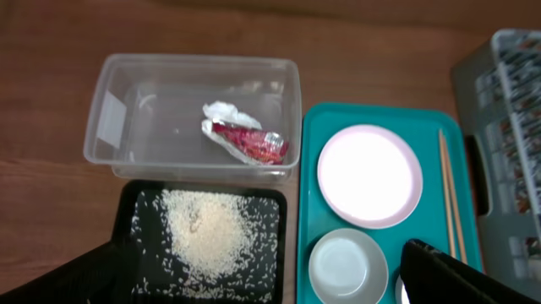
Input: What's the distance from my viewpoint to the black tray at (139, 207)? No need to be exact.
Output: ~471 millimeters
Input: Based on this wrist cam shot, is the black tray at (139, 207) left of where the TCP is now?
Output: yep
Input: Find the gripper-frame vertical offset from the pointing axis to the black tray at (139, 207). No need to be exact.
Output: 219 millimeters down
